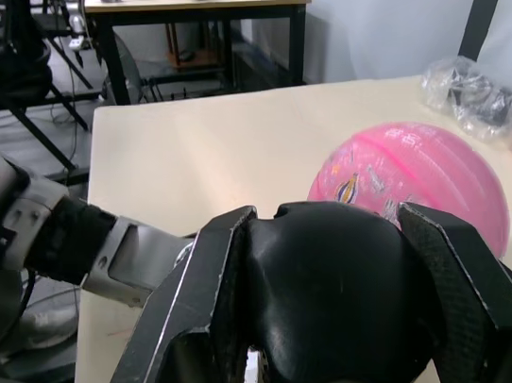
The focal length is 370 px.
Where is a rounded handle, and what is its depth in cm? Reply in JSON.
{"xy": [329, 309], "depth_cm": 6.8}
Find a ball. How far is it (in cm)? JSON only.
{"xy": [418, 182], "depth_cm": 26.3}
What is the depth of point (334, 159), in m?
0.313
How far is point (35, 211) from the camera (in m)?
0.249
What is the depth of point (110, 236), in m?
0.268
